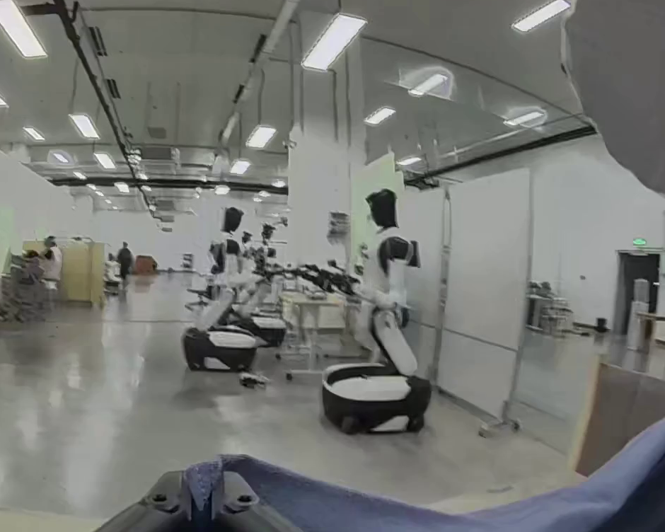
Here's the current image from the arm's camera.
Can you tell how far pixel (327, 431) is from the camera, in centimetres? Tell me briefly.

The z-distance from the camera to pixel (327, 431) is 251 cm.

Can you tell how far pixel (455, 60) is from the camera, in centimetres? Tell me briefly.

The z-distance from the camera to pixel (455, 60) is 770 cm.

Can you tell how far pixel (217, 81) is from the camera, in centimetres? Tell me briefly.

The z-distance from the camera to pixel (217, 81) is 755 cm.

Can you tell how far pixel (139, 424) is from the camera, in centimetres? Tell me briefly.

The z-distance from the camera to pixel (139, 424) is 223 cm.

